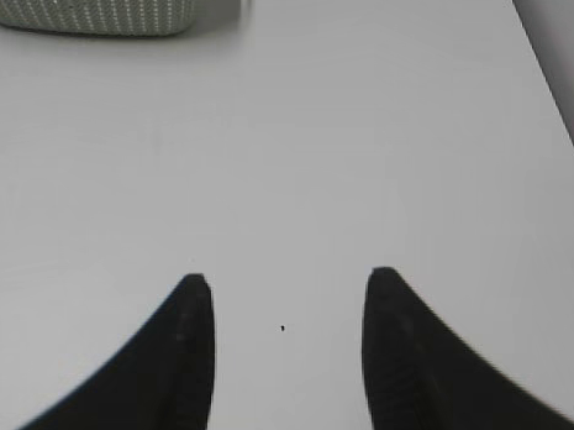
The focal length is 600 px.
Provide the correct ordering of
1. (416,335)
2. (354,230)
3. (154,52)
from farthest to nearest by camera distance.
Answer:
1. (154,52)
2. (354,230)
3. (416,335)

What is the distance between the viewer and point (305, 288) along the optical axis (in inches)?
14.73

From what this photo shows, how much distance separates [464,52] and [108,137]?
306mm

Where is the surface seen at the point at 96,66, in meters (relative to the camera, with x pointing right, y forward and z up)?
(-0.150, 0.480, 0.118)

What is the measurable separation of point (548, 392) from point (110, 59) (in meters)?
0.391

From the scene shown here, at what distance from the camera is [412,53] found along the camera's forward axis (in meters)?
0.514

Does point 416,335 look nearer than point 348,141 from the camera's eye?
Yes

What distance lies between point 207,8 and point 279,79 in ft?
0.361

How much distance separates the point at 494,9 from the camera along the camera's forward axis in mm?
560

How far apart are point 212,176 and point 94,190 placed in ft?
0.259

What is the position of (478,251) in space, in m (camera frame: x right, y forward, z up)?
(0.126, 0.399, -0.024)

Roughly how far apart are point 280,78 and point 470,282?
21.9 centimetres

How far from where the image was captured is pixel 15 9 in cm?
47.4

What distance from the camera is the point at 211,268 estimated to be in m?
0.378

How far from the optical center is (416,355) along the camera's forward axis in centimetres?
8.7

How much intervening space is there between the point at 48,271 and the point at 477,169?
298 mm

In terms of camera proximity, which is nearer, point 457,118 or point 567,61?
point 457,118

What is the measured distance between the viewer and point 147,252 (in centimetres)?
38.3

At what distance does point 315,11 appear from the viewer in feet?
1.775

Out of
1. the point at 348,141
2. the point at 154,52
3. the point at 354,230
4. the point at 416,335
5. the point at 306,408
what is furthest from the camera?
the point at 154,52

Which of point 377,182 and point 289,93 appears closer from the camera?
point 377,182

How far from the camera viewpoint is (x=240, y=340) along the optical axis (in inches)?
13.86

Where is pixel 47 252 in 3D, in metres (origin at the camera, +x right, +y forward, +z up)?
(-0.147, 0.378, -0.023)
